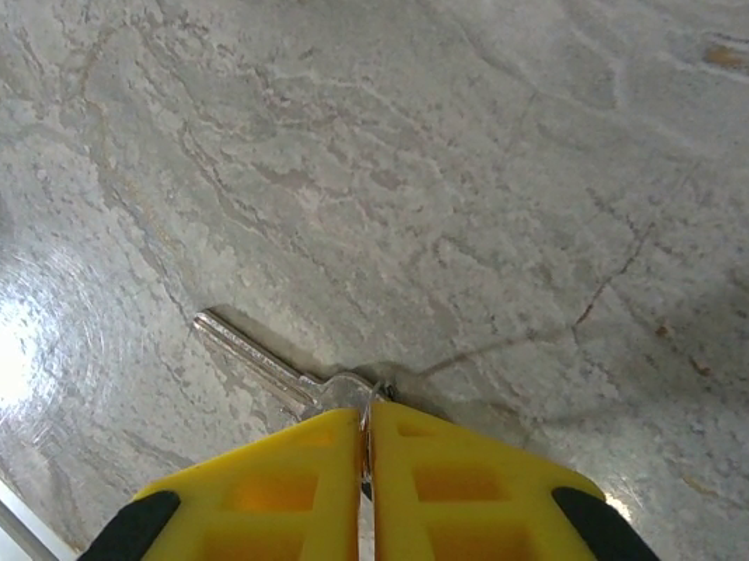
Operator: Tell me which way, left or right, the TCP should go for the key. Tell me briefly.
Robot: Should be left.
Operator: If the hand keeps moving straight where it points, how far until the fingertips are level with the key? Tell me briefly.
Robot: Roughly 0.020m ahead of the tips.
